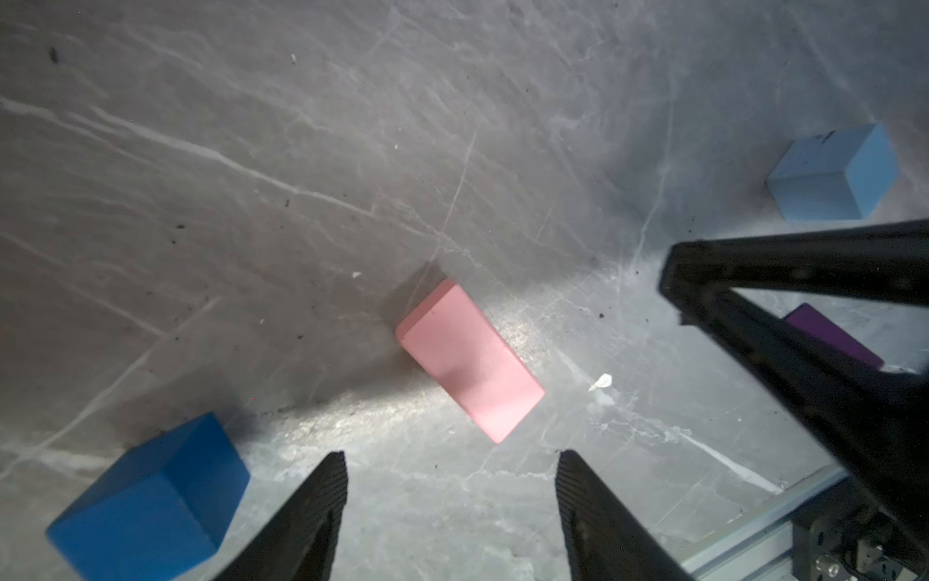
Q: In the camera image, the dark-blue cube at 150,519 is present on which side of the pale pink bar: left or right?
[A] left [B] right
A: A
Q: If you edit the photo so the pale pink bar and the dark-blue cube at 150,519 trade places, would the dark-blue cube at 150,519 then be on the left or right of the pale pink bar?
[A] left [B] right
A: B
